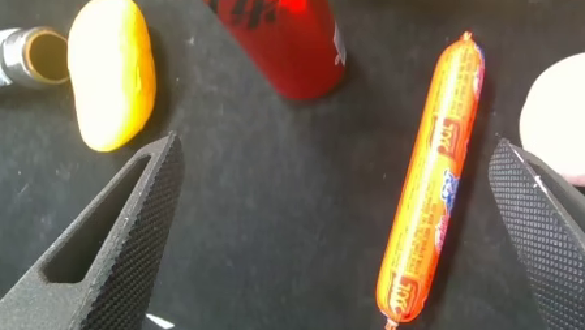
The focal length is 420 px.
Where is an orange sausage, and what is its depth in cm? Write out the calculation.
Position in the image: (430, 187)
Edges: (407, 176), (456, 189)
Size in pixels = √((456 − 407)² + (189 − 176)²) = 51 px
Actual size ≈ 2.7 cm
Depth = focal length × actual size ÷ size in pixels = 420 × 2.7 ÷ 51 = 22.2 cm
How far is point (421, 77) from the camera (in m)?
0.269
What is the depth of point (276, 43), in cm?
22.1
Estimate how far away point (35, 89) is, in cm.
33.8
